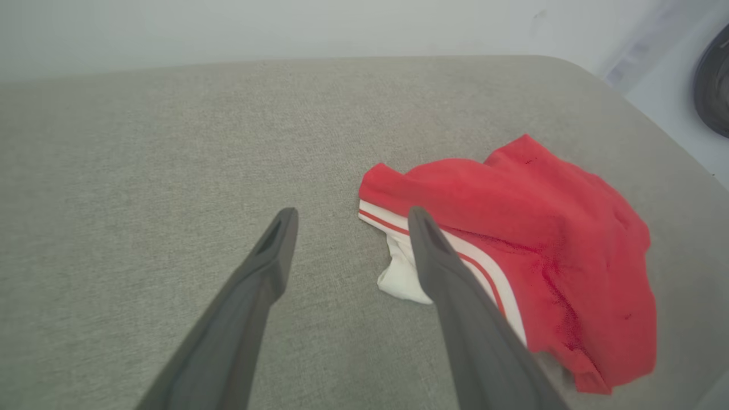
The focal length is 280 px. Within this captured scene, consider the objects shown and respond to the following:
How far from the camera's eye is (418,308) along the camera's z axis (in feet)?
0.644

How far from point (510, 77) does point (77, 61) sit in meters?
0.680

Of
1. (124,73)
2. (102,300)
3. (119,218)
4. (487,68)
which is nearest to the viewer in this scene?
(102,300)

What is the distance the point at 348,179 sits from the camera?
0.810 ft

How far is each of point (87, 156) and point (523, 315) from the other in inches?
13.78

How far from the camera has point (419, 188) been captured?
19.6cm

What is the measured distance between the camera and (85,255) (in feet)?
0.583

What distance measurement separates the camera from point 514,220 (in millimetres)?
174

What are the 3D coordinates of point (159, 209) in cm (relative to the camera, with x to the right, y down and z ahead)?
(-15.1, 1.0, 20.5)

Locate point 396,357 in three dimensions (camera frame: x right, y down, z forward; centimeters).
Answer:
(2.3, 10.5, 17.9)

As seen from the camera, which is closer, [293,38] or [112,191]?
[112,191]

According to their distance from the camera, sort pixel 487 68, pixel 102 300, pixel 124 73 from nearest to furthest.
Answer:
pixel 102 300
pixel 124 73
pixel 487 68

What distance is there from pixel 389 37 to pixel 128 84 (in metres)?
0.455

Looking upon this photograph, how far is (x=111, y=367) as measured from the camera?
0.148 metres

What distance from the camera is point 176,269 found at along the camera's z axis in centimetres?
18.2

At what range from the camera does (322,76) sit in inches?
13.91

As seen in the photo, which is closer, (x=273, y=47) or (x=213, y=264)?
(x=213, y=264)

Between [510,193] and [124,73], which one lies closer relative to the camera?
[510,193]

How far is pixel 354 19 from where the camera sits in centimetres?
50.9

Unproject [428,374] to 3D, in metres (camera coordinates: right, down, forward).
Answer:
(0.043, 0.116, 0.177)

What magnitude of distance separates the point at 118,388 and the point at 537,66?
671 millimetres

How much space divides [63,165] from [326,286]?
0.236 m

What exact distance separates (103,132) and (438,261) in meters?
0.314
